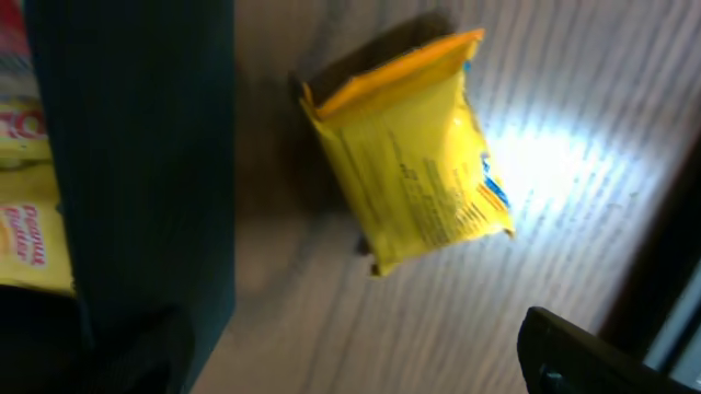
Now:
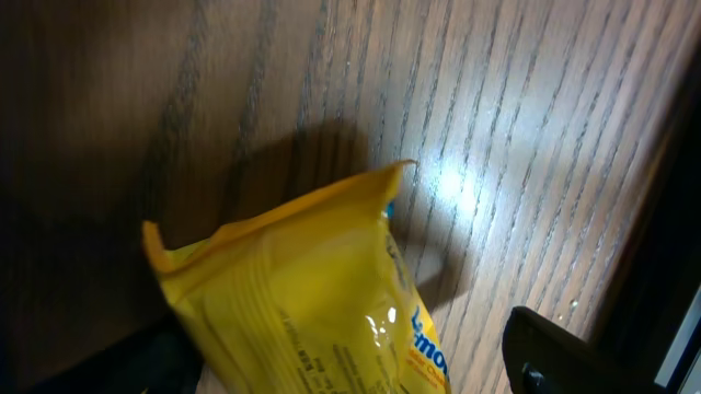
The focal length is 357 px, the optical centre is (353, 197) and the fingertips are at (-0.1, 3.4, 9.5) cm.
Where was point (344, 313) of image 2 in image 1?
[433, 135]
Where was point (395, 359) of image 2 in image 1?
[467, 175]
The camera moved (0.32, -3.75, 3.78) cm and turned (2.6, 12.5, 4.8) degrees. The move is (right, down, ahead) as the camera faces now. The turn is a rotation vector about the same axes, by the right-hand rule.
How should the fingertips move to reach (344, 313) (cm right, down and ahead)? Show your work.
Same point in image 1: (433, 135)
Lens distortion: small
With the camera's turn undone = (433, 135) rotated by (-2.6, -12.5, -4.8) degrees = (349, 150)
Shift in y = 150 - 313 = -163 px
Pixels from centre = 150 - 197 = -47 px
Depth = (focal length · move down - pixels from centre · move ahead) / shift = (357 · (-3.75) - (-47) · 3.78) / (-163) = (-1338.75 - (-177.66)) / (-163) = -1161.09 / (-163) = 7.1 cm
Right of the camera = (x - centre x) · depth / focal length = (344 - 353) · 7.1 / 357 = -0.2 cm
Down from the camera = (y - centre y) · depth / focal length = (313 - 197) · 7.1 / 357 = 2.3 cm
From the fingertips = (right, down, depth) - fingertips = (-0.2, 2.3, 7.1) - (-0.1, 3.4, 9.5) = (-0.1, -1.1, -2.4) cm
If I closed now, would that point be between the fingertips? no
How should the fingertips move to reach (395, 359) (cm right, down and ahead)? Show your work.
Same point in image 1: (467, 175)
Lens distortion: small
With the camera's turn undone = (467, 175) rotated by (-2.6, -12.5, -4.8) degrees = (384, 186)
Shift in y = 186 - 359 = -173 px
Pixels from centre = 186 - 197 = -11 px
Depth = (focal length · move down - pixels from centre · move ahead) / shift = (357 · (-3.75) - (-11) · 3.78) / (-173) = (-1338.75 - (-41.58)) / (-173) = -1297.17 / (-173) = 7.5 cm
Right of the camera = (x - centre x) · depth / focal length = (395 - 353) · 7.5 / 357 = 0.9 cm
Down from the camera = (y - centre y) · depth / focal length = (359 - 197) · 7.5 / 357 = 3.4 cm
From the fingertips = (right, down, depth) - fingertips = (0.9, 3.4, 7.5) - (-0.1, 3.4, 9.5) = (1.0, 0.0, -2.0) cm
If I closed now, would that point be between the fingertips? yes
